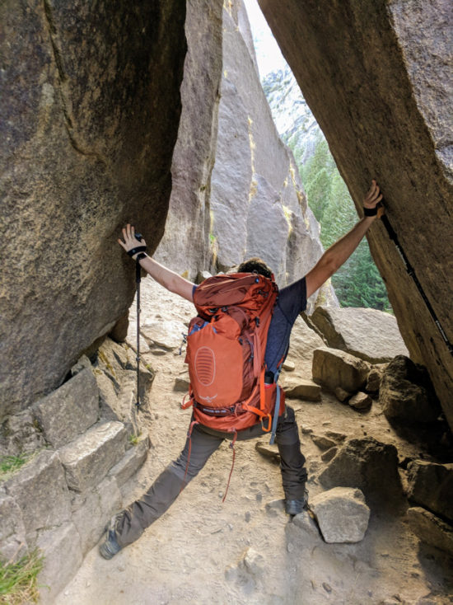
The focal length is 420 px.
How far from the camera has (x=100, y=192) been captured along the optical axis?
3.37m

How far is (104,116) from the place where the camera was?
3.08 metres

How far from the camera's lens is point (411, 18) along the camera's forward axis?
2.21 metres

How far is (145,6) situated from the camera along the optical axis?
3.14m

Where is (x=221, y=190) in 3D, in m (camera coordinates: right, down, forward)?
(-0.18, -3.85, 14.35)

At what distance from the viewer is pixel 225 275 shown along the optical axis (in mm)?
3504

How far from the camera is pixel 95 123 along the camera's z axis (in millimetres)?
3016

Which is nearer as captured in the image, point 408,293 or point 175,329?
point 408,293

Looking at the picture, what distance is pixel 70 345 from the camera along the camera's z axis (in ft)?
12.0

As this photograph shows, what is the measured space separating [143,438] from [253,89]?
1633 cm

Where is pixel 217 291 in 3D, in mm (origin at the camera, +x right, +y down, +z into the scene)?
(-69, -89, 3340)

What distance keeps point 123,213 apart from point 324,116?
8.10 feet

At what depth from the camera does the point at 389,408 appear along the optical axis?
19.3ft

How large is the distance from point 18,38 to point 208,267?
29.9ft

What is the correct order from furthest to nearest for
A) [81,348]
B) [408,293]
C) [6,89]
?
1. [408,293]
2. [81,348]
3. [6,89]

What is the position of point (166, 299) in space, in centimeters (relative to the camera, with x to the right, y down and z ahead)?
(-119, -6, 830)

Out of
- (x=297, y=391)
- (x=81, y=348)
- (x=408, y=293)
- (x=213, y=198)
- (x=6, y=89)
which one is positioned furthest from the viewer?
(x=213, y=198)

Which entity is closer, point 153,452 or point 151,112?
point 151,112

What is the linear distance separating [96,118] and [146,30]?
33.9 inches

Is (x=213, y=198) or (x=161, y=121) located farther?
(x=213, y=198)

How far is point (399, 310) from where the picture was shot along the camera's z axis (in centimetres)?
621

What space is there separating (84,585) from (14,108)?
3.54 meters

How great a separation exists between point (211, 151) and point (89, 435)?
8.05m
